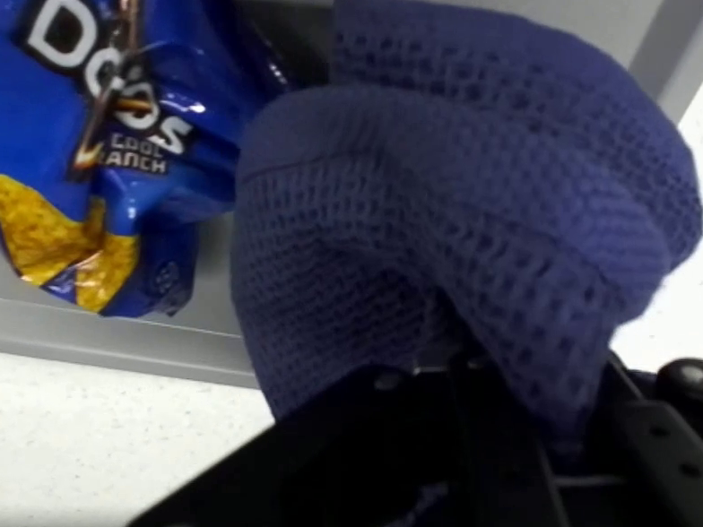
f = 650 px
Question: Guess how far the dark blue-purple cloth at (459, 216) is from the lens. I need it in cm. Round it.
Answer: The dark blue-purple cloth at (459, 216) sits about 12 centimeters away.

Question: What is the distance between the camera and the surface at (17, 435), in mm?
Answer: It's about 380 millimeters away.

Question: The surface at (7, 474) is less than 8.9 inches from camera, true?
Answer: no

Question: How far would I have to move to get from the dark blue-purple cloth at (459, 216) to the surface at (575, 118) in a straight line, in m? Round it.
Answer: 0.03 meters

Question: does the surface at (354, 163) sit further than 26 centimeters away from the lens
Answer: no

